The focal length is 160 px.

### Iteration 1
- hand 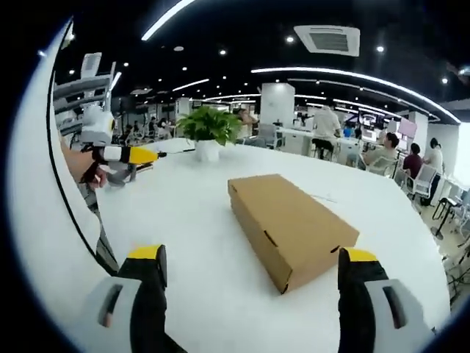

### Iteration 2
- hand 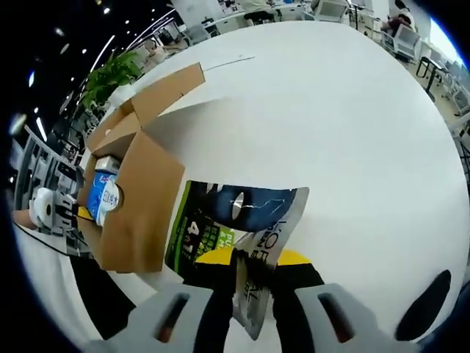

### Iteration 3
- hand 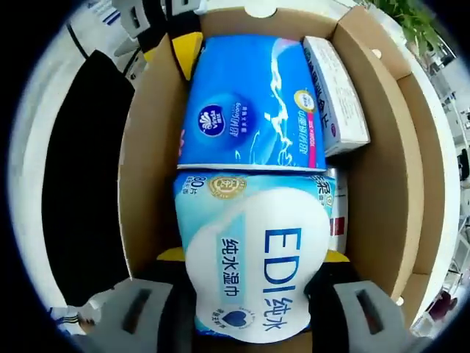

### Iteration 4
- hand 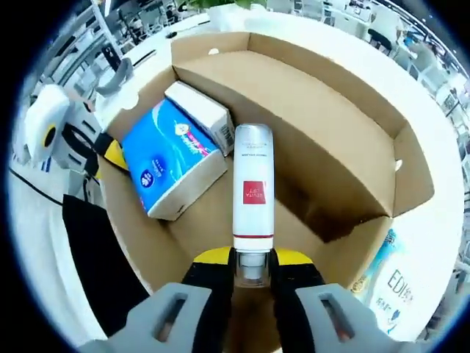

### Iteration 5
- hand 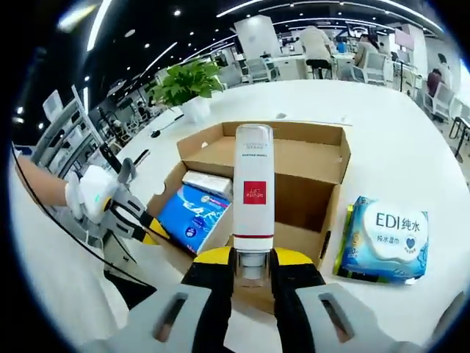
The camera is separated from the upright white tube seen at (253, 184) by 0.105 m.
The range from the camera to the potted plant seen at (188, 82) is 0.568 m.
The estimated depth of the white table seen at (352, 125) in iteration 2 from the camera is 0.154 m.
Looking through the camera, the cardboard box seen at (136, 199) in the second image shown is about 0.130 m away.
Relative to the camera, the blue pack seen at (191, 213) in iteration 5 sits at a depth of 0.237 m.
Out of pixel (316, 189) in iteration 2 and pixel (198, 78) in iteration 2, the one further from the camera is pixel (198, 78) in iteration 2.
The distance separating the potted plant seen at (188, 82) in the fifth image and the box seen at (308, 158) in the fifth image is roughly 0.641 m.
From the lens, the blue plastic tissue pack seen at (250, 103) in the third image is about 0.087 m away.
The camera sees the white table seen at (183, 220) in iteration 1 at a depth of 0.372 m.
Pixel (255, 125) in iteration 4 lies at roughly 0.115 m from the camera.
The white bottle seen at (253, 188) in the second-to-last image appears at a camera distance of 0.105 m.
